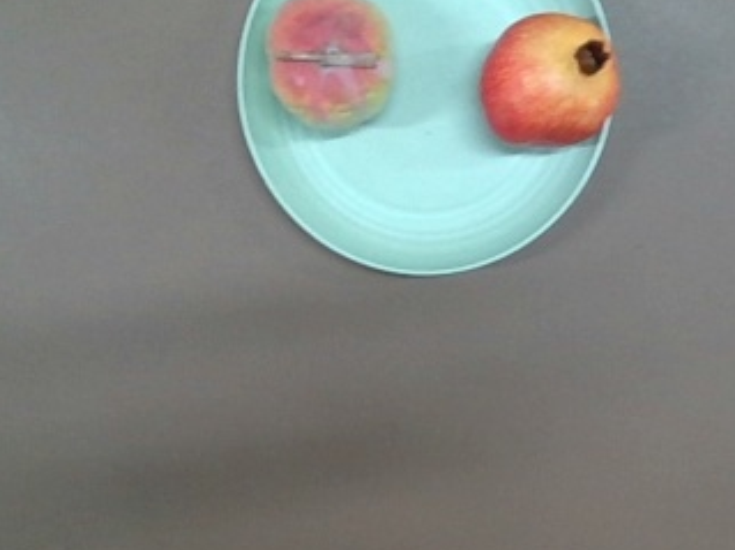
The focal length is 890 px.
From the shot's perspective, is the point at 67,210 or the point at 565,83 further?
the point at 67,210

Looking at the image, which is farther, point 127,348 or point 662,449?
point 127,348

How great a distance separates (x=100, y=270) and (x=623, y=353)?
352mm

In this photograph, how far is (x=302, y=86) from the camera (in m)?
0.52

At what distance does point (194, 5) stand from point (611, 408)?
0.37 m

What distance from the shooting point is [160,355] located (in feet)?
2.03

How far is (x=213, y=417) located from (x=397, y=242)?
17.9 centimetres

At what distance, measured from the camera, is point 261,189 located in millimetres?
592

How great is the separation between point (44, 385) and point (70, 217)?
0.392ft

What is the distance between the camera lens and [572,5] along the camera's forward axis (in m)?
0.54

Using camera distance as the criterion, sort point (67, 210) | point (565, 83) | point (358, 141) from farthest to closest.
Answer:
point (67, 210) → point (358, 141) → point (565, 83)

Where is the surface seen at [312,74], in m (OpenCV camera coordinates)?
(-0.030, -0.111, 0.516)

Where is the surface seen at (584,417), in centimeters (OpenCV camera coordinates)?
(14.6, 9.6, 58.4)

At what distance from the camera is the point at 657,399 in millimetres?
575

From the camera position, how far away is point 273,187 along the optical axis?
22.52 inches

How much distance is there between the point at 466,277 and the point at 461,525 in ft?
0.58

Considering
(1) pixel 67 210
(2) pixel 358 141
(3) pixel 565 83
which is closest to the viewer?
(3) pixel 565 83

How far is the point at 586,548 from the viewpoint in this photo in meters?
0.60

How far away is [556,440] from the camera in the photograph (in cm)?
58.9

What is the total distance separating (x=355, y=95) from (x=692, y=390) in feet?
0.94

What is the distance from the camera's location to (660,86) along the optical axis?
0.55 m

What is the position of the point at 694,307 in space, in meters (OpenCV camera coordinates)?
(0.212, 0.021, 0.563)
